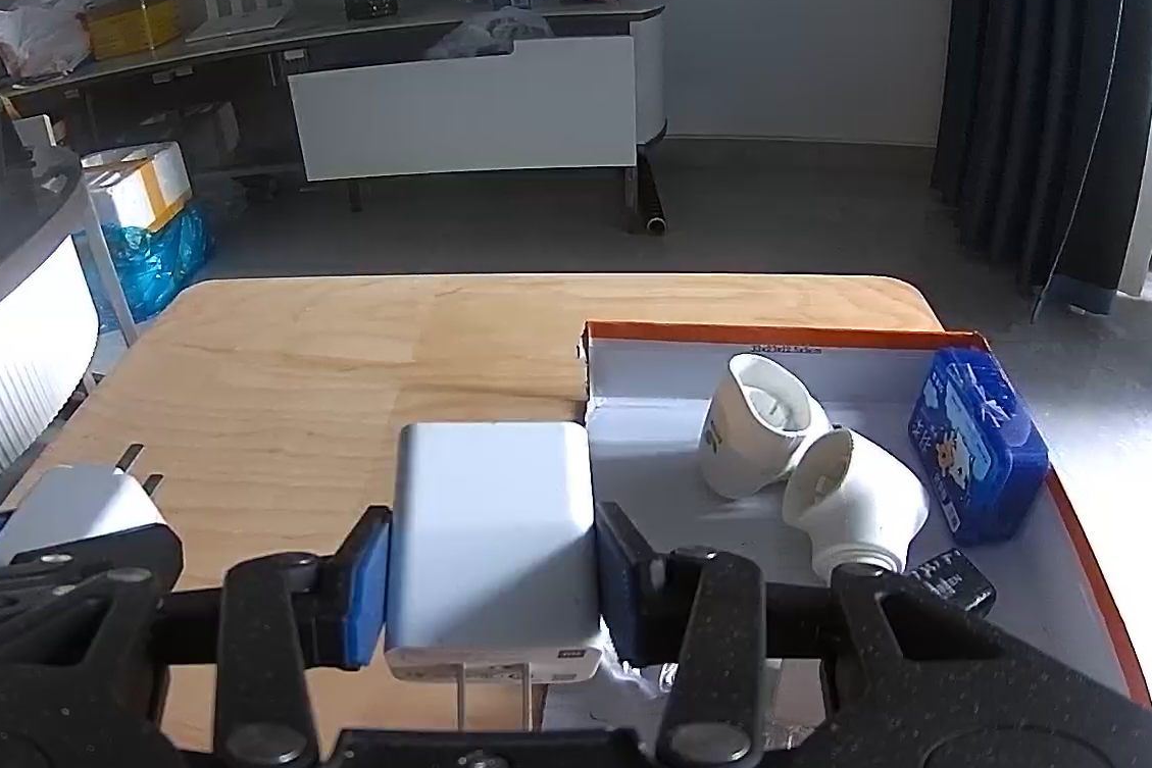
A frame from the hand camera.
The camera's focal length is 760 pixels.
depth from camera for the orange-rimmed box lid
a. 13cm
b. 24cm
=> b
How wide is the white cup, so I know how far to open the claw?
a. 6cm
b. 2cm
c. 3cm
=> a
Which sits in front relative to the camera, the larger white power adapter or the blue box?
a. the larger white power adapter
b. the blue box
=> a
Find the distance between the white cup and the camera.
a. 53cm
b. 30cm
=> b
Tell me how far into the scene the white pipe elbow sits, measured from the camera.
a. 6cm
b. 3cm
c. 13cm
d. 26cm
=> d
